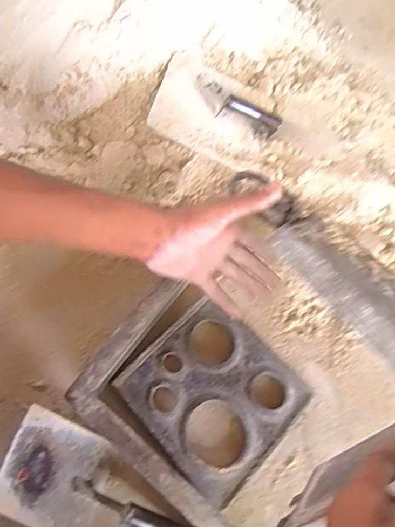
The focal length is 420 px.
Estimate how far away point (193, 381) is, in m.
0.566
